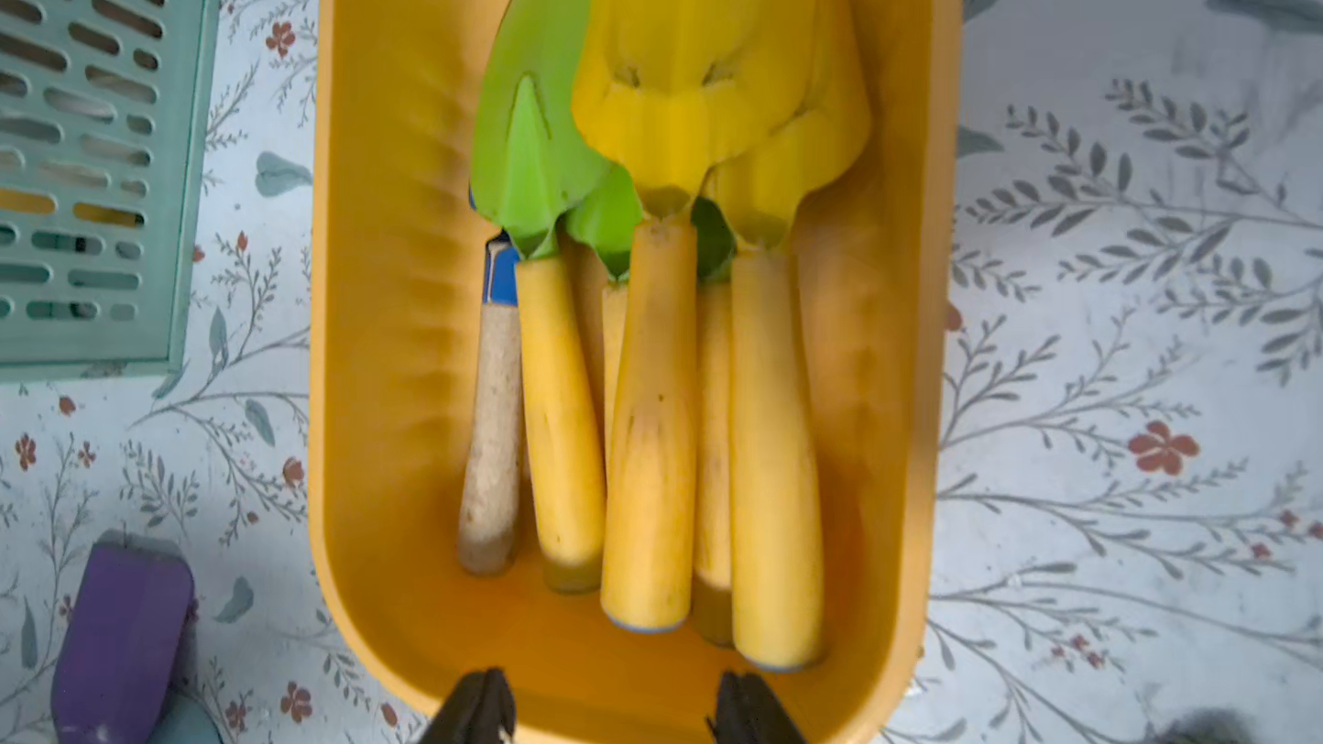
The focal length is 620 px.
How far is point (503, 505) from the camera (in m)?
0.212
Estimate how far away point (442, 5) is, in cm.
21.3
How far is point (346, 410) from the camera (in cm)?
18.9
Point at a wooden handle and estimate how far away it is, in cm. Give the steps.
Position in the image: (774, 488)
Edge pixels: (731, 461), (814, 459)
Size in pixels = sqrt((814 - 731)^2 + (461 - 459)^2) = 83 px
Actual size ≈ 2.1 cm
Depth = focal length * actual size / size in pixels = 620 * 2.1 / 83 = 15.7 cm
